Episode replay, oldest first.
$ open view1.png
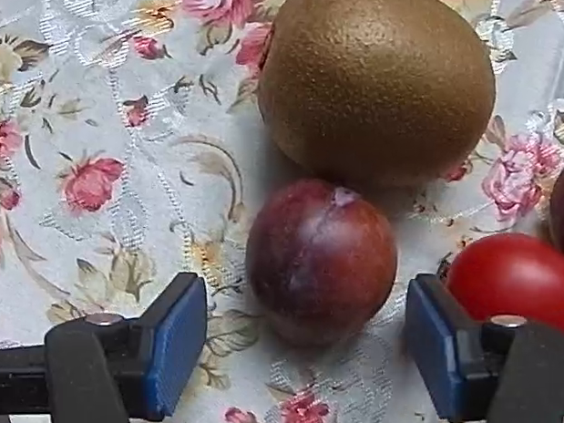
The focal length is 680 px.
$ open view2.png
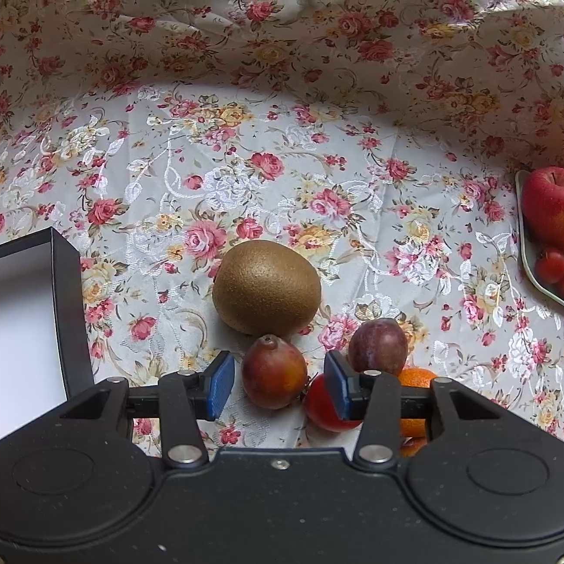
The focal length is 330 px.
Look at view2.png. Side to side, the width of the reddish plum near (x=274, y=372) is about 3.4 centimeters.
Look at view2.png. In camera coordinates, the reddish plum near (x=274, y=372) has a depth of 14.9 centimeters.
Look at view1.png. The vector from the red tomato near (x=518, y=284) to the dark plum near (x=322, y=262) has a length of 4.3 centimeters.
